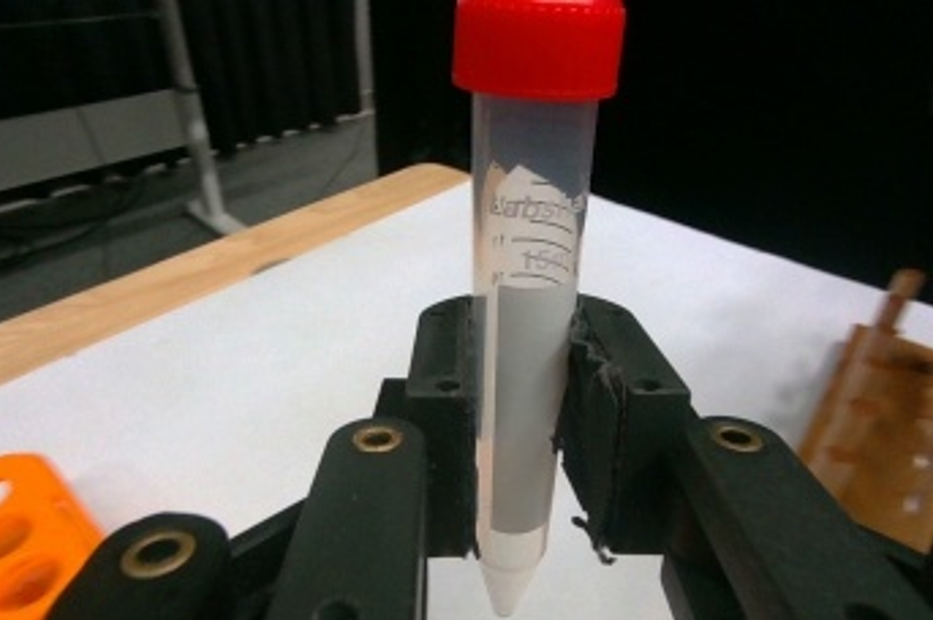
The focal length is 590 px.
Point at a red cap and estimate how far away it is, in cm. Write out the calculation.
Position in the image: (534, 47)
Endpoints: (455, 50), (618, 50)
Size in pixels = 618 − 455 = 163 px
Real size ≈ 1.8 cm
Distance = focal length × real size / size in pixels = 590 × 1.8 / 163 = 6.5 cm
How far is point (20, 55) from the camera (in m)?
1.50
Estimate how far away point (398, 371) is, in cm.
32.9
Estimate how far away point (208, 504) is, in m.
0.25
